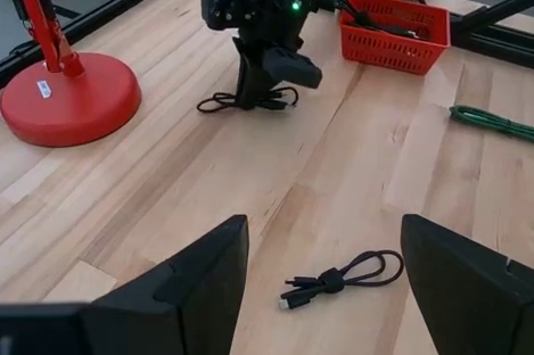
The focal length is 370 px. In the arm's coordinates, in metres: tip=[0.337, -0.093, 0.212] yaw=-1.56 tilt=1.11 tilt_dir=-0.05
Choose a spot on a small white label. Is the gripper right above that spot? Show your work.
Small white label: at (44, 90)
Spot straight below the gripper: below the picture
Offset right in the picture ≈ -0.277 m
Offset up in the picture ≈ 0.296 m
Picture right, in the arm's axes = (cos(yaw), sin(yaw)) = (cos(-1.56), sin(-1.56)) = (0.011, -1.000)
Picture up, in the arm's axes = (-sin(yaw), cos(yaw)) = (1.000, 0.011)
Move = offset right × picture right + offset up × picture up = -0.277 × (0.011, -1.000) + 0.296 × (1.000, 0.011) = (0.293, 0.280) m
Target = tip + move = (0.337, -0.093) + (0.293, 0.280) = (0.630, 0.187) m
Distance to move = √(0.293² + 0.280²) = 0.405 m
Lined up (within 0.02 m)? 0.405 ≥ 0.02, so no
